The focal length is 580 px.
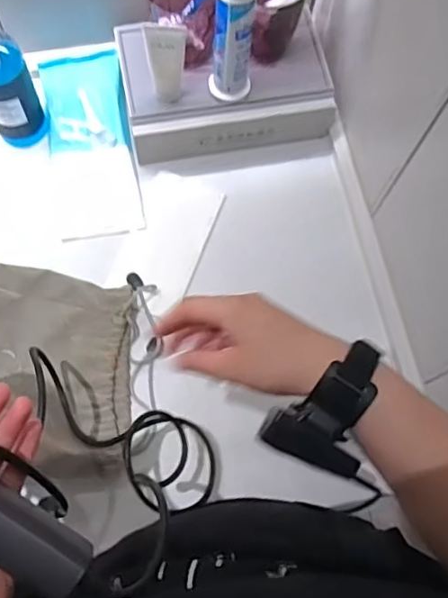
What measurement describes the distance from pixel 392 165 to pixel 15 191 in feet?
1.484

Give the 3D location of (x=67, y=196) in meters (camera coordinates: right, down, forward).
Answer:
(-0.196, -0.128, 0.727)

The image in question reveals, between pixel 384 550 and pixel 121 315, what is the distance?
0.364 meters

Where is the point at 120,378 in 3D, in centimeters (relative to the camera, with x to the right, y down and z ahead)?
(-11.5, 8.8, 63.9)

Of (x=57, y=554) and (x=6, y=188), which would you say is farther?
(x=6, y=188)

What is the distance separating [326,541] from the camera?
0.413 m

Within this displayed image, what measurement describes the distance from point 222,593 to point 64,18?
2.368 feet

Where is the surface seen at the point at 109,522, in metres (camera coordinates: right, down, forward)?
(-0.120, 0.234, 0.599)

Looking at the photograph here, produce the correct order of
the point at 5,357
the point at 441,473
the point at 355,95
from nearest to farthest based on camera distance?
the point at 441,473 → the point at 5,357 → the point at 355,95

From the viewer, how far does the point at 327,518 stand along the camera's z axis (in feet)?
1.473

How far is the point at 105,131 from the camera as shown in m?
0.716

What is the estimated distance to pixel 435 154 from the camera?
0.519 metres

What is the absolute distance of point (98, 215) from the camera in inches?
27.99

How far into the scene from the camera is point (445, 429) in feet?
1.265

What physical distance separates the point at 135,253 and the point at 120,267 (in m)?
0.024

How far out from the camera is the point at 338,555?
0.394 m

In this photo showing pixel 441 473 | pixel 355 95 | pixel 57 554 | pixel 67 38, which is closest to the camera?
pixel 57 554

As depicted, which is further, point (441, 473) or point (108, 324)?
point (108, 324)

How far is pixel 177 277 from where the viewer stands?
678mm

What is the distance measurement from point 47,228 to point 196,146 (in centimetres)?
20.8

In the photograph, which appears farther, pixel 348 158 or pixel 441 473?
pixel 348 158

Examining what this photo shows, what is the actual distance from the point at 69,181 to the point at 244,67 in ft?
0.833

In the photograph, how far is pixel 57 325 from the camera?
0.640 meters
